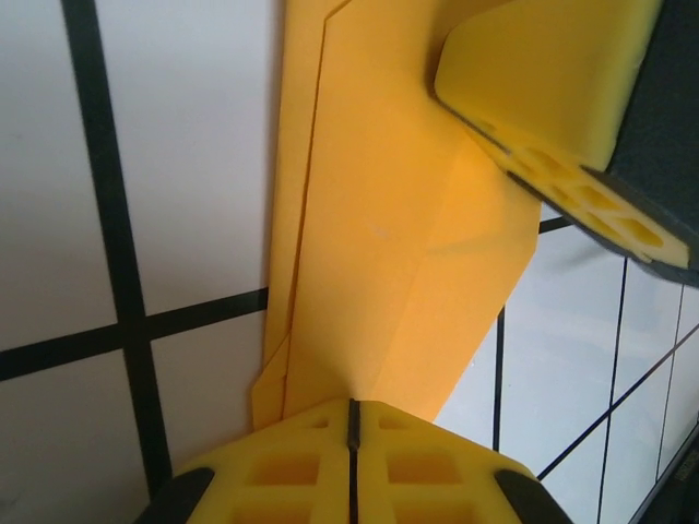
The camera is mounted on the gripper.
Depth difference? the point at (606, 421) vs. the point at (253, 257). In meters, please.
0.133 m.

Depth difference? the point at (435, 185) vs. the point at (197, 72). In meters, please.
0.035 m.

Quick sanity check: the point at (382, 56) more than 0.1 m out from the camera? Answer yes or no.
No.

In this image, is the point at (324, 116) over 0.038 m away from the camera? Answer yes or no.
Yes.

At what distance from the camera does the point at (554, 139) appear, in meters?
0.074 m.

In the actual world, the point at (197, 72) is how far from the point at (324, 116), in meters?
0.023 m.

